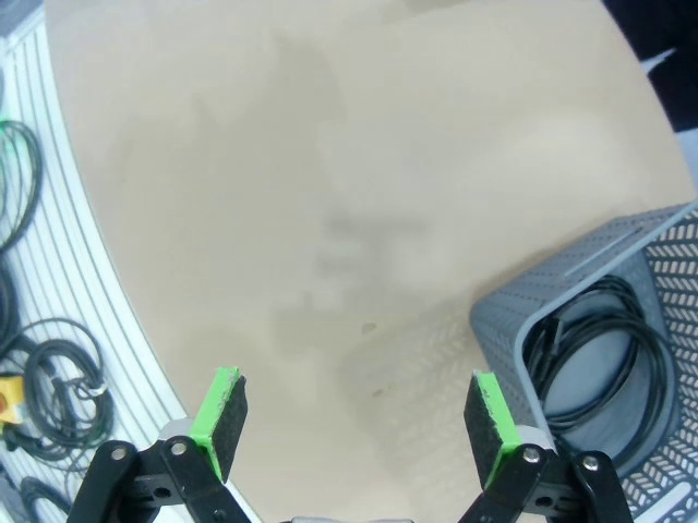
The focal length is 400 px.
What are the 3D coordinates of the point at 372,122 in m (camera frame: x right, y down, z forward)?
(0.020, -0.127, 0.324)

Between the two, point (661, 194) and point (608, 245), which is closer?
point (608, 245)

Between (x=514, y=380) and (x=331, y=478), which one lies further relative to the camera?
(x=331, y=478)

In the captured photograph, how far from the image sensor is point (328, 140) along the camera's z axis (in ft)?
1.066

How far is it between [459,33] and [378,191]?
177mm

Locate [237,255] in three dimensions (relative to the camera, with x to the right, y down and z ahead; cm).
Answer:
(-9.6, -1.3, 33.1)

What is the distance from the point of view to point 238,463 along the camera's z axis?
34.2 cm

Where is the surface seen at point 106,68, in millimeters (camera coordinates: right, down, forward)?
(-254, -213, 322)

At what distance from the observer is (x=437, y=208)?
327 mm

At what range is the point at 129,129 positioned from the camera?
0.326 m

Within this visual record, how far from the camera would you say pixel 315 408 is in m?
0.338

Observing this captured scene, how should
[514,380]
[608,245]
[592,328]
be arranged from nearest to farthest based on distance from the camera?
1. [514,380]
2. [608,245]
3. [592,328]

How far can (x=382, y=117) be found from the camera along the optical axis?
32.3 cm

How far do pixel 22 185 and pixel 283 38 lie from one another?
0.494m

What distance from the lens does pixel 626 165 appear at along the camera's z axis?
0.322 m

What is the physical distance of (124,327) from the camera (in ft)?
1.583

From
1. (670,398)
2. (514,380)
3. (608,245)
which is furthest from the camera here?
(670,398)

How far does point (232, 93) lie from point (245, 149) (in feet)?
0.188

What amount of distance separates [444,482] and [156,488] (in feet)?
1.085

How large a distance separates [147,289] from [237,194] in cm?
12.2

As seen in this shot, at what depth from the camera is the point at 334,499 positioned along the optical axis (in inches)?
13.51

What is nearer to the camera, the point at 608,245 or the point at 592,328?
the point at 608,245

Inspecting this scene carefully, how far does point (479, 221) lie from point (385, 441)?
214mm
